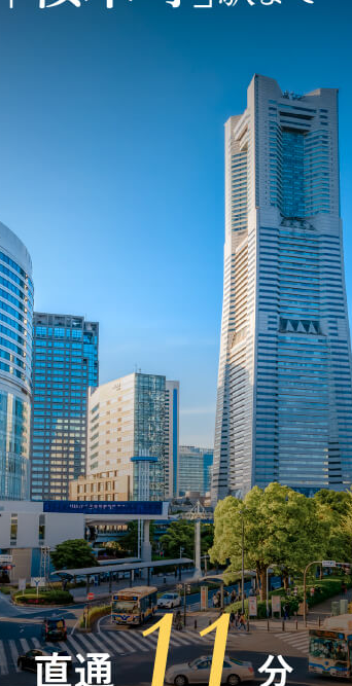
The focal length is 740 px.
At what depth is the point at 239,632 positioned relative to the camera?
57309 millimetres

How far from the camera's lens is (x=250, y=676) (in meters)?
38.5

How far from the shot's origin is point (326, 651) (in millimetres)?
39864

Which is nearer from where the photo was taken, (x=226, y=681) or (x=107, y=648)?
(x=226, y=681)

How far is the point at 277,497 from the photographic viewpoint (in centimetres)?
7395

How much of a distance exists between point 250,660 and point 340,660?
6984 mm

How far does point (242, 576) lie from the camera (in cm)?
6616

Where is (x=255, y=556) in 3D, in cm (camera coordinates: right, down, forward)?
(755, 2029, 7113)

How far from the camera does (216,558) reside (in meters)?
74.7

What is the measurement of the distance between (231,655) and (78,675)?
1011 cm

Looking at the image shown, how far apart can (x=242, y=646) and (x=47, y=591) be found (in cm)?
3591

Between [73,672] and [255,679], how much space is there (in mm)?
10325

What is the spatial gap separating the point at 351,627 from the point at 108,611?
33698mm

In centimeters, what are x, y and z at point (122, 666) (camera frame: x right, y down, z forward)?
(-306, 1864, 4321)

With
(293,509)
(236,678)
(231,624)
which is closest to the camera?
(236,678)

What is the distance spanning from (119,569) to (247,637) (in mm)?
27332

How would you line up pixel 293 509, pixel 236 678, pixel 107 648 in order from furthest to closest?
pixel 293 509
pixel 107 648
pixel 236 678

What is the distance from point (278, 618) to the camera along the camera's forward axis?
65.3 m

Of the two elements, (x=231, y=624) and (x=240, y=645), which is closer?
(x=240, y=645)

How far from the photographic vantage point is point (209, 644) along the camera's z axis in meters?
51.5

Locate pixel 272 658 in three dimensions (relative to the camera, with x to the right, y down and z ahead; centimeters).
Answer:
(561, 1845, 4402)

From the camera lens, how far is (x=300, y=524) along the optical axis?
7199 cm
